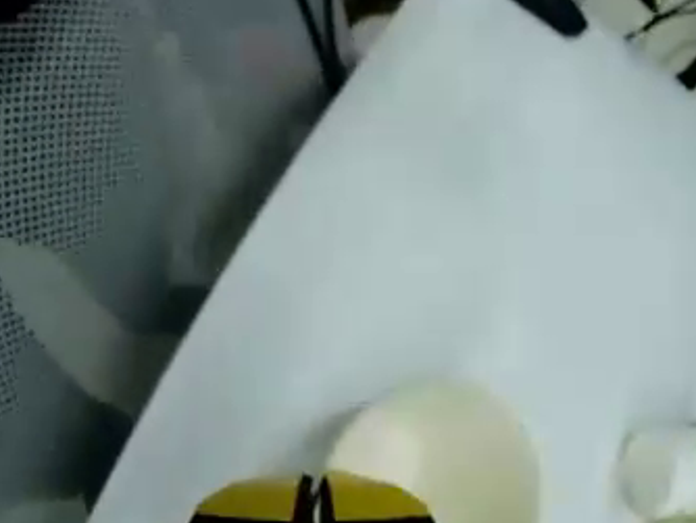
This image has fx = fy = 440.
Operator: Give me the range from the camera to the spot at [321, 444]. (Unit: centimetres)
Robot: around 19.5 cm
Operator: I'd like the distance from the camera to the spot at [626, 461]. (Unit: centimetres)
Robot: around 21.6 cm
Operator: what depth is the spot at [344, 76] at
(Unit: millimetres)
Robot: around 293 mm
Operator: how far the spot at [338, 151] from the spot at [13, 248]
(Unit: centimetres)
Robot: around 18.4 cm
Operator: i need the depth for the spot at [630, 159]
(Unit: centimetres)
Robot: around 32.3 cm
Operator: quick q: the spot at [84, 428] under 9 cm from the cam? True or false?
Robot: false
